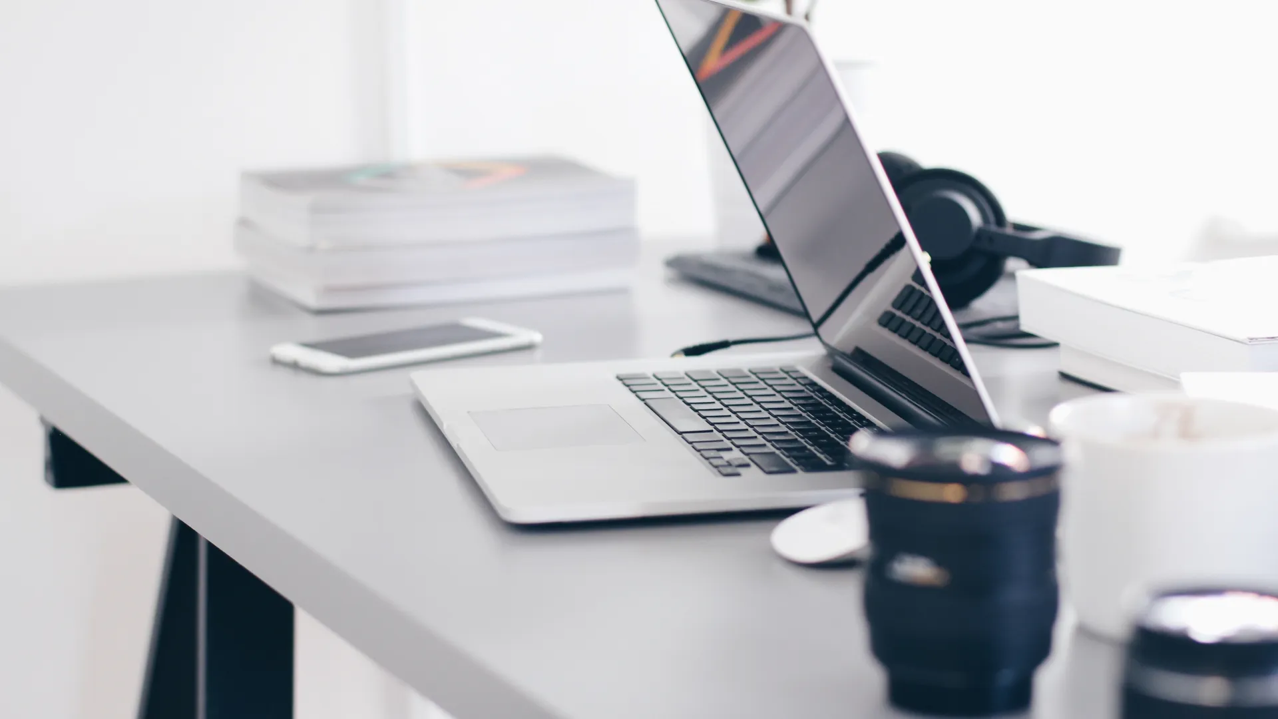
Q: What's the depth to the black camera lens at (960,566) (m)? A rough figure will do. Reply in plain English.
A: The estimated depth of the black camera lens at (960,566) from the camera is 0.7 m.
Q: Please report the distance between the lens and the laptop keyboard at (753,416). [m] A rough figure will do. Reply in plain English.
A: The camera sees the laptop keyboard at (753,416) at a depth of 1.0 m.
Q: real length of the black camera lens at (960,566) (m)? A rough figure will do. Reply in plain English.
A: The span of the black camera lens at (960,566) along its longest direction is 0.1 m.
